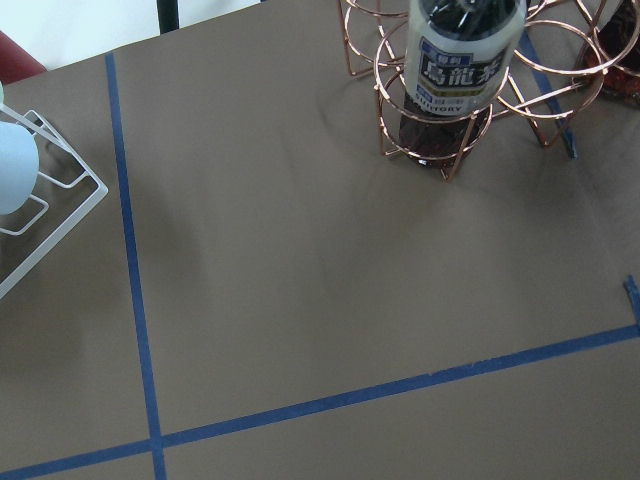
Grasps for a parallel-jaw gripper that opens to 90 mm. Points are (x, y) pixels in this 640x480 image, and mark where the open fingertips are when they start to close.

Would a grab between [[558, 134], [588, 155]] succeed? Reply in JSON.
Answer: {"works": false, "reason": "finger_hits_object"}

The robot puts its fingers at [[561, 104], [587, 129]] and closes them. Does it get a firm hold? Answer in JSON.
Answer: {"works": true}

